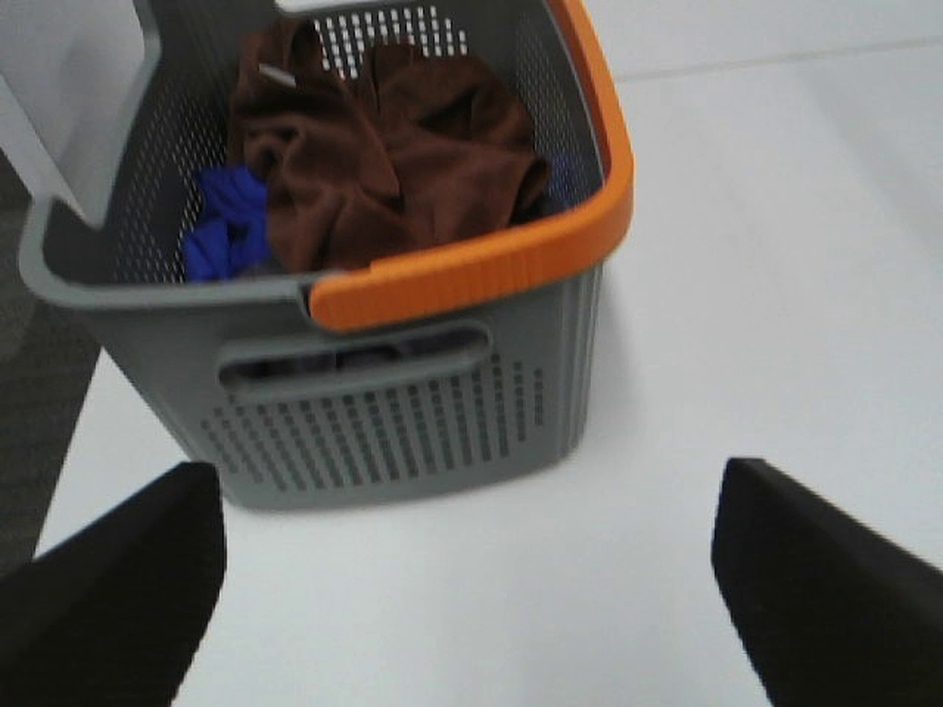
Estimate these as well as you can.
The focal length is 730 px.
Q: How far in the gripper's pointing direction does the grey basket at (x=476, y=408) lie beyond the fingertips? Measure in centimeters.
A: 22.7cm
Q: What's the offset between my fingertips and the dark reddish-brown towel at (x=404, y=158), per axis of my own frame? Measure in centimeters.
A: left 3.7cm, then up 0.3cm, then forward 38.5cm
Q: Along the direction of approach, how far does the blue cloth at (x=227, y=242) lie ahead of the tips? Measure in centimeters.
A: 36.2cm
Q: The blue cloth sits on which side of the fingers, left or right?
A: left
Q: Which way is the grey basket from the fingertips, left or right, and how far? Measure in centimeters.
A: right 0.7cm
